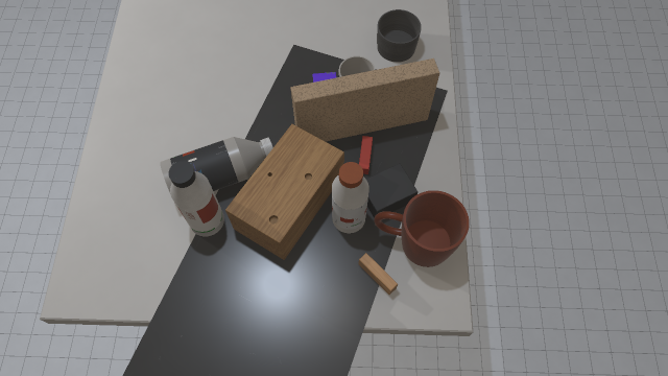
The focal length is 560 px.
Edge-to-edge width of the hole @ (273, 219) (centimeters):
1.2
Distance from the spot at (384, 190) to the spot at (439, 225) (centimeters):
9.3
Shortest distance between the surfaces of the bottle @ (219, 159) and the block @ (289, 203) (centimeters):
0.5
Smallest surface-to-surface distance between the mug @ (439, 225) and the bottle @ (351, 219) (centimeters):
1.5
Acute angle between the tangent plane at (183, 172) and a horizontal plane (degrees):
0
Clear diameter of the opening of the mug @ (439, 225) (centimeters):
7.7
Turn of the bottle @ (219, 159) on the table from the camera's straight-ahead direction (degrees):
68
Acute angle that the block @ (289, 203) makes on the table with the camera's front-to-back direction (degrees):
33
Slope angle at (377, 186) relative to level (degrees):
0
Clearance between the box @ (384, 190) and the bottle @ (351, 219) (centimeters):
0.8
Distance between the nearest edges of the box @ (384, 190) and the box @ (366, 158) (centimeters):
1.8
